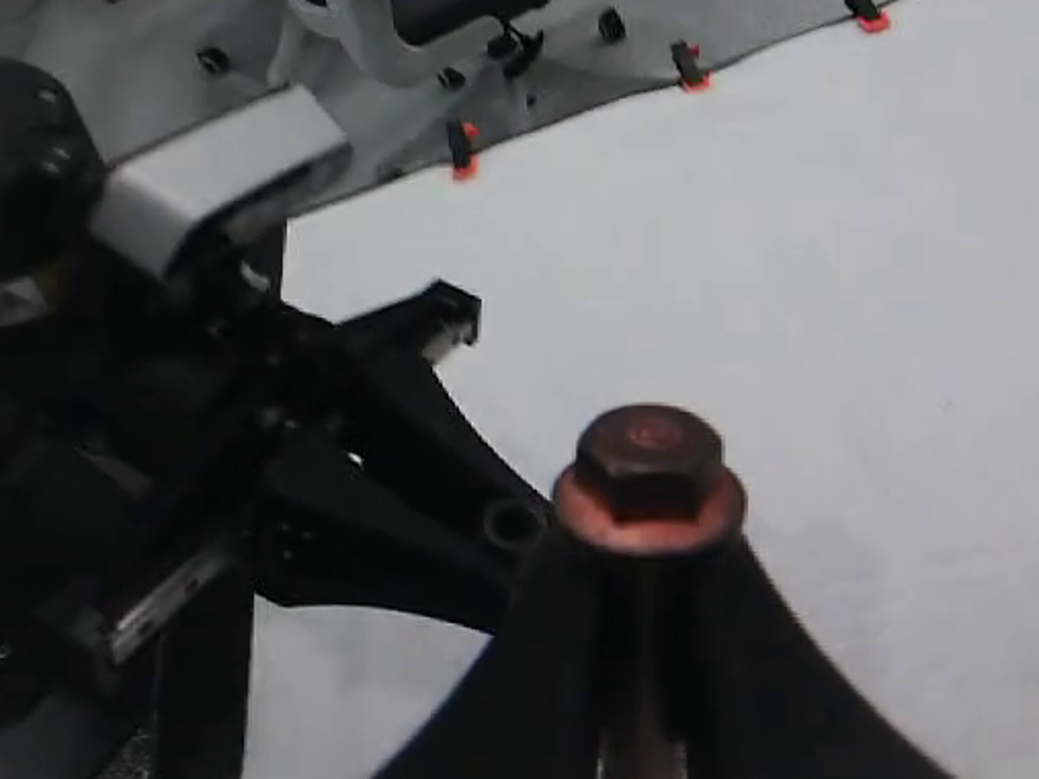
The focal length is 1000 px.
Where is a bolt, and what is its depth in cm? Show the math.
Pixel: (648, 456)
Edge pixels: (574, 464), (722, 464)
Apparent span = 722 - 574 = 148 px
Physical span ≈ 1.4 cm
Depth = focal length · physical span / apparent span = 1000 · 1.4 / 148 = 9.5 cm
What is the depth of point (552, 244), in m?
0.613
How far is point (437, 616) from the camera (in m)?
0.239
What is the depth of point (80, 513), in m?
0.238
